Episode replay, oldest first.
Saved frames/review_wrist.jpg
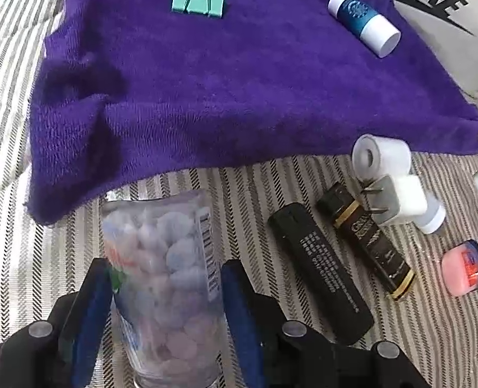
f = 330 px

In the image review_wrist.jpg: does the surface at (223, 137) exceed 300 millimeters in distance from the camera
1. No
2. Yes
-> 1
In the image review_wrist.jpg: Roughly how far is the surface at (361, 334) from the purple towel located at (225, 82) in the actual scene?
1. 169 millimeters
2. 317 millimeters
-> 1
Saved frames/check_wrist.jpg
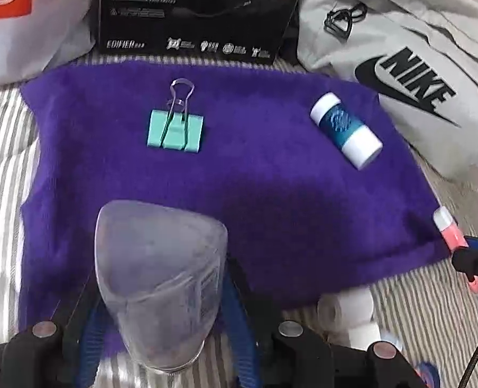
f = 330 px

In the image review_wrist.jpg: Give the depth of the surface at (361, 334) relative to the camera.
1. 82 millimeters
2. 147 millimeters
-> 2
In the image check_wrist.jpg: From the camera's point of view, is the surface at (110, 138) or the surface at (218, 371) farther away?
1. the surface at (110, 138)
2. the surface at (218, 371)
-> 1
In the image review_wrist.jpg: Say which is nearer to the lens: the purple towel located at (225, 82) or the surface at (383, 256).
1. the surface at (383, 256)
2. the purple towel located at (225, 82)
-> 1
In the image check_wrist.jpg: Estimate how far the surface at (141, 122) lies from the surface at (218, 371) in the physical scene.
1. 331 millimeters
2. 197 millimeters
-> 2
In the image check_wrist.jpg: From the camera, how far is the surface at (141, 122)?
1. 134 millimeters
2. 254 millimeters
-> 2
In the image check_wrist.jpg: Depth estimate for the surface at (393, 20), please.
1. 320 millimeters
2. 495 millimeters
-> 1
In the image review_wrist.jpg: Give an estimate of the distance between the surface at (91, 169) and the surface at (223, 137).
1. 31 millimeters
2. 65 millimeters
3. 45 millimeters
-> 2
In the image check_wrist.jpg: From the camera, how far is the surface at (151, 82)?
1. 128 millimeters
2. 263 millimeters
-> 2
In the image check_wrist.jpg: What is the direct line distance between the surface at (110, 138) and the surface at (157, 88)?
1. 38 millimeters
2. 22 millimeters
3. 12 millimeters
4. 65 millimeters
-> 4
